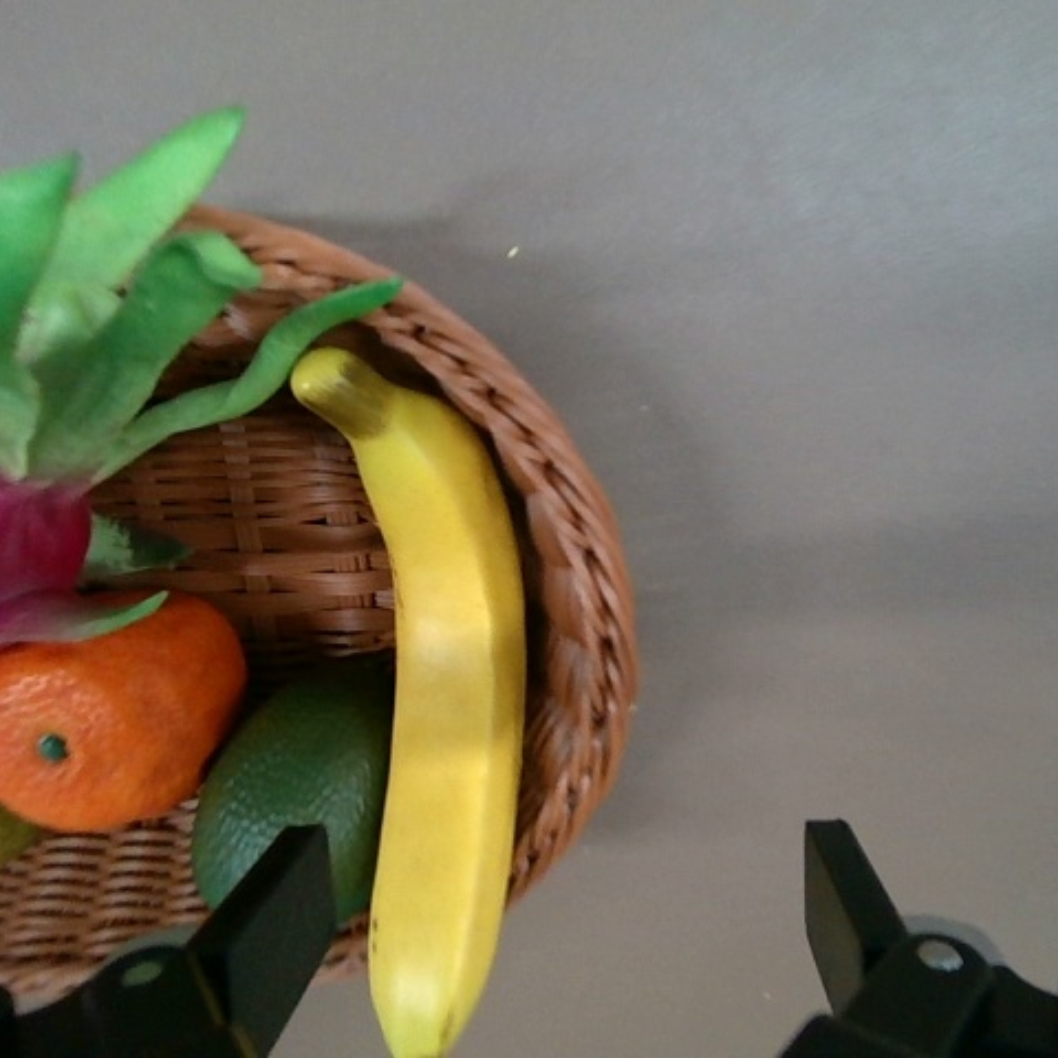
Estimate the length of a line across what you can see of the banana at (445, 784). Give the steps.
Real span: about 17.5 cm
Edge pixels: (393, 383), (474, 1006)
Span in the image = sqrt((474 - 393)^2 + (1006 - 383)^2) = 628 px
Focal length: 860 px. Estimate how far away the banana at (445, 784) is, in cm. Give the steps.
Depth = focal length * real span / span in the image = 860 * 17.5 / 628 = 24.0 cm
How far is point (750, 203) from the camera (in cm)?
27.7
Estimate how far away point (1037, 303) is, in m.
0.292
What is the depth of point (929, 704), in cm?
33.5
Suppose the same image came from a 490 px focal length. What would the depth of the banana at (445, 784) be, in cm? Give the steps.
Depth = focal length * real span / span in the image = 490 * 17.5 / 628 = 13.7 cm
